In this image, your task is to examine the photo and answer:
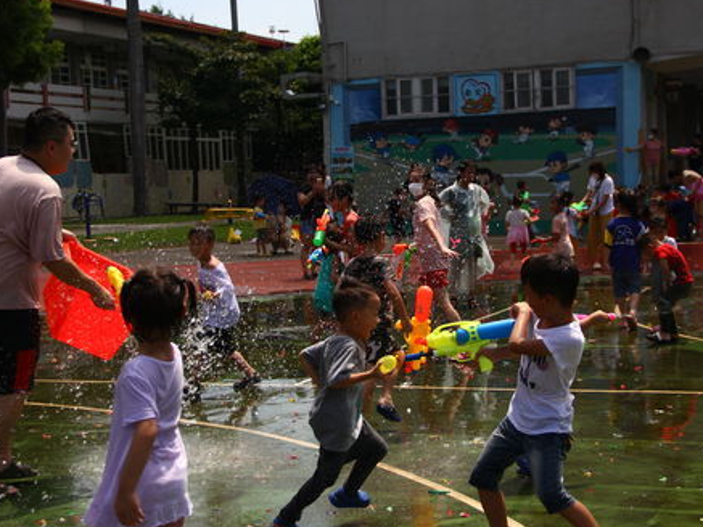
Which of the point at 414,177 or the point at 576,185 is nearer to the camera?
the point at 414,177

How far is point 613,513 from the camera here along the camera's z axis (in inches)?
201

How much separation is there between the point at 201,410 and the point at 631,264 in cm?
489

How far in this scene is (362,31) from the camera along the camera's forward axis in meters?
29.0

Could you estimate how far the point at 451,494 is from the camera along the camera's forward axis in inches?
218

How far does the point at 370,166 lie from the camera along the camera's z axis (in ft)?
96.0

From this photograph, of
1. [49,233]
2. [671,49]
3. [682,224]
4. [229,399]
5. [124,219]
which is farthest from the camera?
[124,219]

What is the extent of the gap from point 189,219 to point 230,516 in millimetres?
32474

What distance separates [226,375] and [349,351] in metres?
4.77

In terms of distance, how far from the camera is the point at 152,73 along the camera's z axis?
154 ft

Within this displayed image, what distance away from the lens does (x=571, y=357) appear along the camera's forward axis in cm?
437

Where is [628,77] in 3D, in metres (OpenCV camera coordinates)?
(7.20, -4.84, 25.80)

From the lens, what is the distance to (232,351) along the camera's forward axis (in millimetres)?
8587

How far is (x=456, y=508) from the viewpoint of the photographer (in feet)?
17.4

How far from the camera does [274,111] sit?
4646cm

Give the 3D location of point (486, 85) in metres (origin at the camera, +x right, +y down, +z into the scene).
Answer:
(3.74, -4.92, 27.61)

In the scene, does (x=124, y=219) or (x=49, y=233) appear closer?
(x=49, y=233)

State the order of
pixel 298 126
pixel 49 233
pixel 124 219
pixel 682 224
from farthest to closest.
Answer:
pixel 298 126, pixel 124 219, pixel 682 224, pixel 49 233

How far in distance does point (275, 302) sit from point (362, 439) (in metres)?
9.64

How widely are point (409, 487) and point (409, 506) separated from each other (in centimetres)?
33

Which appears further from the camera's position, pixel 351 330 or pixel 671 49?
pixel 671 49

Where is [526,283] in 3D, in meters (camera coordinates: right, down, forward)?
(0.77, 0.09, 4.39)

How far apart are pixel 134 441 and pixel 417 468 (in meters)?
2.87
